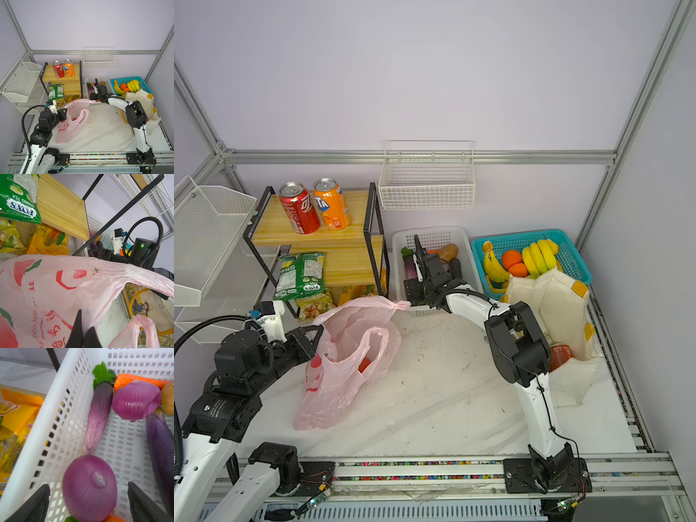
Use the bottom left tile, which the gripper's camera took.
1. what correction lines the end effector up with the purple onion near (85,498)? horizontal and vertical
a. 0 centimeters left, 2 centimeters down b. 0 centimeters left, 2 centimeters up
a. 0 centimeters left, 2 centimeters down
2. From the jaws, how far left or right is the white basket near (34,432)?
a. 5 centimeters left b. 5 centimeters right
a. 5 centimeters left
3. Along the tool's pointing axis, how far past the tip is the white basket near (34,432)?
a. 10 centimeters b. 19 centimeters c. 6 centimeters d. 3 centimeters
d. 3 centimeters
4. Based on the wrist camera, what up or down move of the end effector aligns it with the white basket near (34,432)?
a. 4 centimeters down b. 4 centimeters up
b. 4 centimeters up
